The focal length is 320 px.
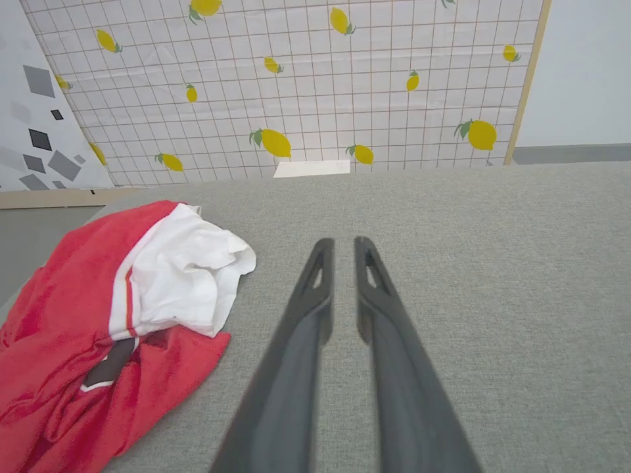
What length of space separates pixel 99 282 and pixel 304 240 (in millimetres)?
171

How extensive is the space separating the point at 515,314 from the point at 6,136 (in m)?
1.407

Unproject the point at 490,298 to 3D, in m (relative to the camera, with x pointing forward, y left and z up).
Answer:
(0.243, -0.137, -0.048)

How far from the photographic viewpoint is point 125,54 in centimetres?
81.4

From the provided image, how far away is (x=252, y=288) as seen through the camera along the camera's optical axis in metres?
0.283

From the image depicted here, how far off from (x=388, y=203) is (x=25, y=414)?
336mm

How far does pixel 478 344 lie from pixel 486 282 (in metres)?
0.060

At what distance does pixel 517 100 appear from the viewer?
0.791m

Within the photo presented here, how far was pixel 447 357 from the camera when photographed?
0.214 metres

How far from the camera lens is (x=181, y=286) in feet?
0.806

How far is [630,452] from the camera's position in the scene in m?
0.161

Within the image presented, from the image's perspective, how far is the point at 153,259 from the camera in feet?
0.846

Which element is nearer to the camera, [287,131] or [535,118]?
[287,131]

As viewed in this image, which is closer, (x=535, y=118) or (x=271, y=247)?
(x=271, y=247)

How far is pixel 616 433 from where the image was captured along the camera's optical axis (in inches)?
6.61

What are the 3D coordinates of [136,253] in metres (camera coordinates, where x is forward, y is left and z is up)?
(0.268, 0.146, -0.013)

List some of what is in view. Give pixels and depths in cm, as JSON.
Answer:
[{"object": "garment", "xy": [77, 328], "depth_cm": 21.0}]
